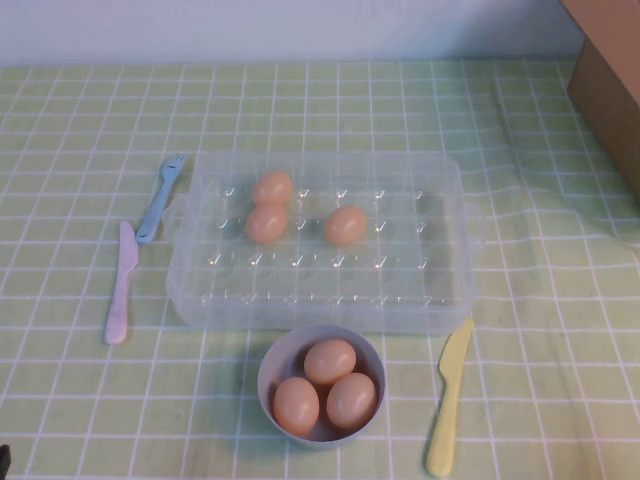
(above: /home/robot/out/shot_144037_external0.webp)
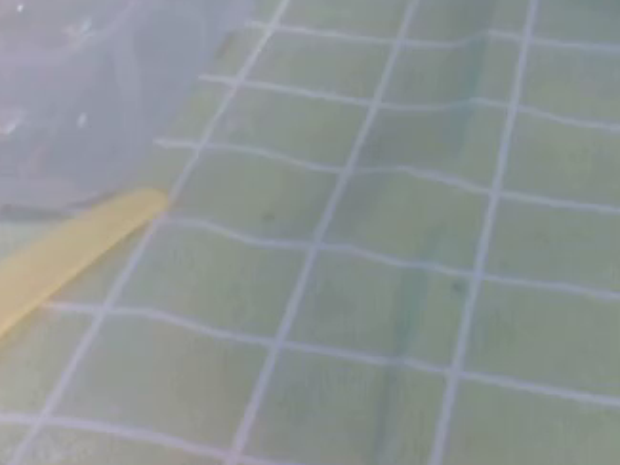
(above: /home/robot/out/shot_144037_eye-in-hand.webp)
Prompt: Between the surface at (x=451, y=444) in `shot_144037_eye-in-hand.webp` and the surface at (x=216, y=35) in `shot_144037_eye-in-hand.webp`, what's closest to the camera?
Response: surface at (x=451, y=444) in `shot_144037_eye-in-hand.webp`

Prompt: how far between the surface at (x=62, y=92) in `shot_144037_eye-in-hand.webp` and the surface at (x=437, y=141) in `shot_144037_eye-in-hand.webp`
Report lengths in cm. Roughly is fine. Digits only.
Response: 12

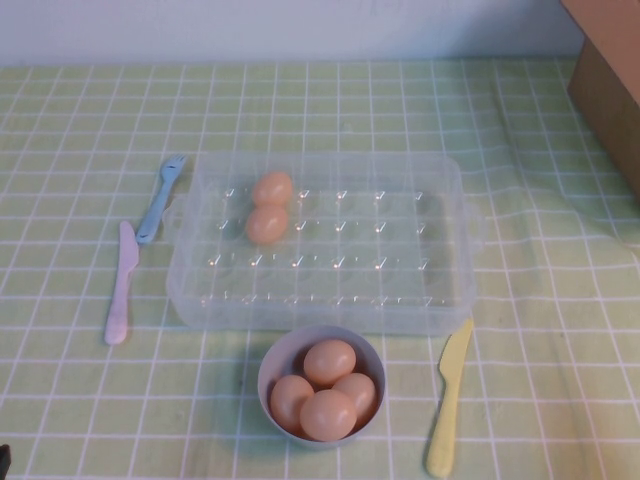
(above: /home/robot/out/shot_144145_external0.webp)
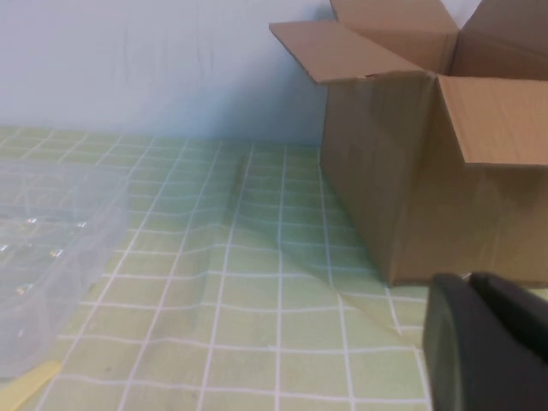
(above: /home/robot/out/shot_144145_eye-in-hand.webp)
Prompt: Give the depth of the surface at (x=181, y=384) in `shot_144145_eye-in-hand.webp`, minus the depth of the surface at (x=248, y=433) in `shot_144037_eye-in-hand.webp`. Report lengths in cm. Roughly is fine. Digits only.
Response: 5

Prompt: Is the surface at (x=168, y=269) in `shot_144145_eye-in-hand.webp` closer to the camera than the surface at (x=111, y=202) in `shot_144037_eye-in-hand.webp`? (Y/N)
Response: N

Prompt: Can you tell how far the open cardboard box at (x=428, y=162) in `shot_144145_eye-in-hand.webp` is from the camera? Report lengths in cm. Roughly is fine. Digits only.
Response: 38

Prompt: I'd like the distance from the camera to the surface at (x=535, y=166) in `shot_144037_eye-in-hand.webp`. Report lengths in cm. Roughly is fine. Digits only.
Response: 35

